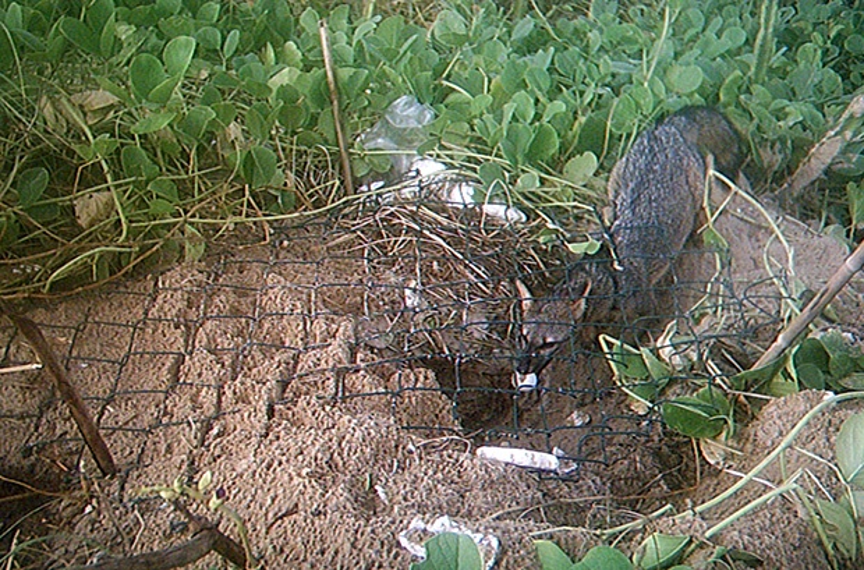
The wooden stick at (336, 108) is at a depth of 2.4 metres.
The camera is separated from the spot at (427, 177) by 2.4 metres.
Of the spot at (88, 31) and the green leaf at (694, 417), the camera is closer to the green leaf at (694, 417).
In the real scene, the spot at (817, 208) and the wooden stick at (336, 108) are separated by 0.9 metres, point to point.
